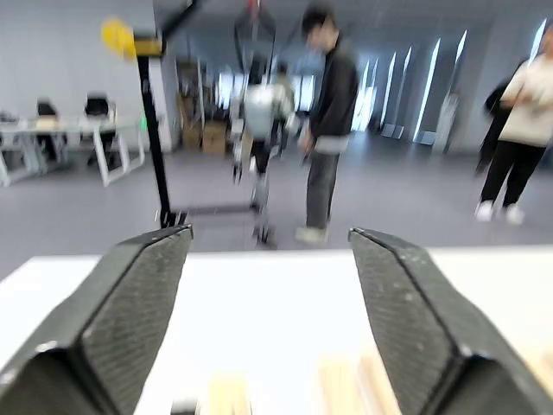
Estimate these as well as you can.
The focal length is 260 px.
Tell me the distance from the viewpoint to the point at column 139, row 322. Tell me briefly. Measured from the camera, the point at column 139, row 322 is 6.6 centimetres away.
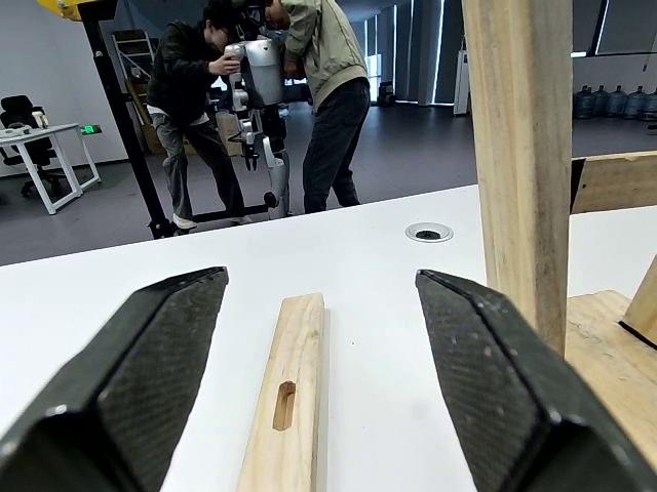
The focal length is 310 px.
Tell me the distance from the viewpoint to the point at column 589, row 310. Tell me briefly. Measured from the camera, the point at column 589, row 310 is 22.5 centimetres away.
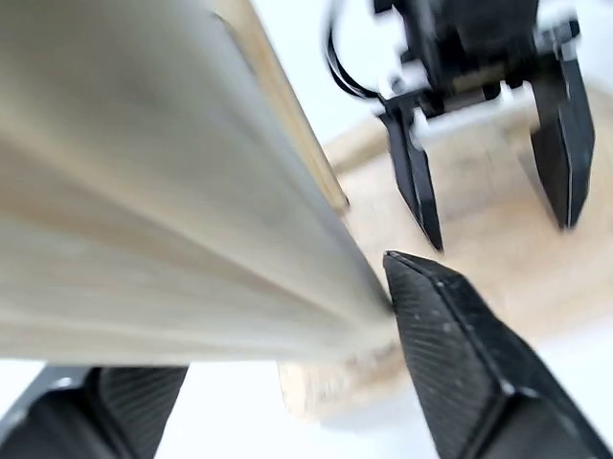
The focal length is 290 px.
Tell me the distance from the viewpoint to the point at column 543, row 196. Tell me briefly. Measured from the camera, the point at column 543, row 196 is 16.6 centimetres away.
